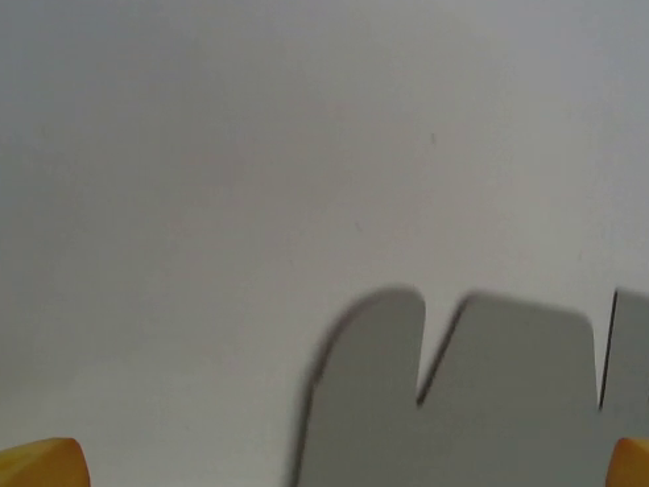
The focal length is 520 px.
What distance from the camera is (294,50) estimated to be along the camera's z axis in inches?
5.47

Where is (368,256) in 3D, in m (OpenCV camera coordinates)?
(0.013, 0.004, 0.151)

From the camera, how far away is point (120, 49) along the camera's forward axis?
118 millimetres

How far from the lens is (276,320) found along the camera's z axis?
0.450 feet

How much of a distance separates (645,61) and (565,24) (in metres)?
0.05

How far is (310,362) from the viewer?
0.14 meters

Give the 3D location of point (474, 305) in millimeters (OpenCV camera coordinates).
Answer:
(51, 21, 172)

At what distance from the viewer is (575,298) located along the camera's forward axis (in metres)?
0.20

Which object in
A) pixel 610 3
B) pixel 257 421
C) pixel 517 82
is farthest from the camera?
pixel 610 3

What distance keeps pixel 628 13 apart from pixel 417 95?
0.393 feet

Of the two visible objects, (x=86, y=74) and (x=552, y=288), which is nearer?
(x=86, y=74)

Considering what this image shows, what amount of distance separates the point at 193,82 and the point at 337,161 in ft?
0.14

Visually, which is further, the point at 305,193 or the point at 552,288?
the point at 552,288

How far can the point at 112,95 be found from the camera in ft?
0.39

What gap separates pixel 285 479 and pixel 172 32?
0.12 meters

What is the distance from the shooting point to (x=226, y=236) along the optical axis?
0.13m

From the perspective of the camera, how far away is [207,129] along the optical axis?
0.420ft

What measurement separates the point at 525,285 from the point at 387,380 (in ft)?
0.22

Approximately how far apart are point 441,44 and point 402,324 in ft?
0.29

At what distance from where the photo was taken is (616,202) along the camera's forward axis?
0.21 meters

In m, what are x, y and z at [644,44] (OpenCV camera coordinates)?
(0.135, -0.084, 0.216)

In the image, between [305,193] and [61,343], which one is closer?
[61,343]

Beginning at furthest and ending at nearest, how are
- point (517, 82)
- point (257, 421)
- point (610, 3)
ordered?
point (610, 3) > point (517, 82) > point (257, 421)
